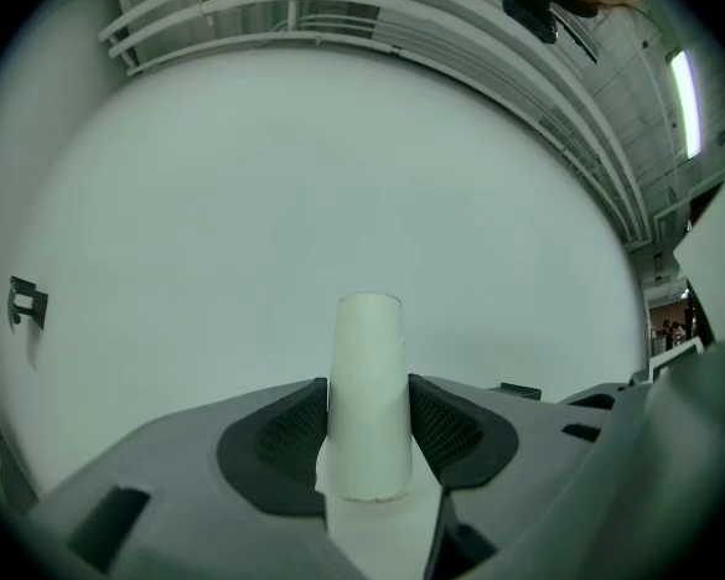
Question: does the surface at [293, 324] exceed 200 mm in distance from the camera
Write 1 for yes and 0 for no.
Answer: 1

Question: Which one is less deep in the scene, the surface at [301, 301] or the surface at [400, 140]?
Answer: the surface at [301, 301]

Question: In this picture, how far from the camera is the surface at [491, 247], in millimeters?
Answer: approx. 362 mm

